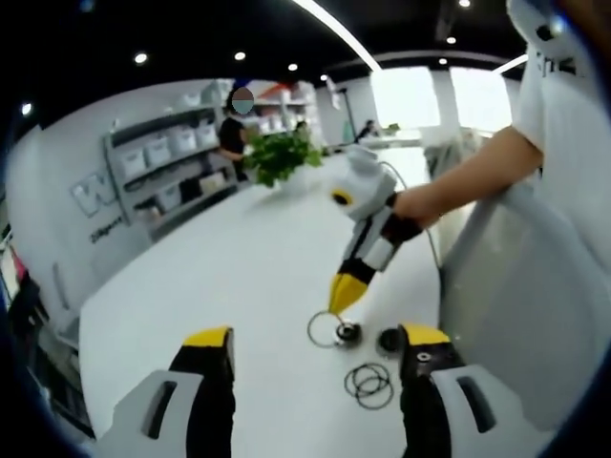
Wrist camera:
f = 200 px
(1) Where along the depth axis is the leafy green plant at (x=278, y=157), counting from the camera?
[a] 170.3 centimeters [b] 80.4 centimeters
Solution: b
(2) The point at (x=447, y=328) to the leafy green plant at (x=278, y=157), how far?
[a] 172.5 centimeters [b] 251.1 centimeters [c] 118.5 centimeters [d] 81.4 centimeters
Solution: d
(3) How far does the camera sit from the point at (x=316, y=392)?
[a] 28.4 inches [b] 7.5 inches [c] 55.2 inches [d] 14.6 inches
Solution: b
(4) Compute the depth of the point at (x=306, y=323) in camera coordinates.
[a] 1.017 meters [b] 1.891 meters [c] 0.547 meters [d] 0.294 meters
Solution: d
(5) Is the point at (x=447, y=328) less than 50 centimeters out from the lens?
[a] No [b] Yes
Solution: b
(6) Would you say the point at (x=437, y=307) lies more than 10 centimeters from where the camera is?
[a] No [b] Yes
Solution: b
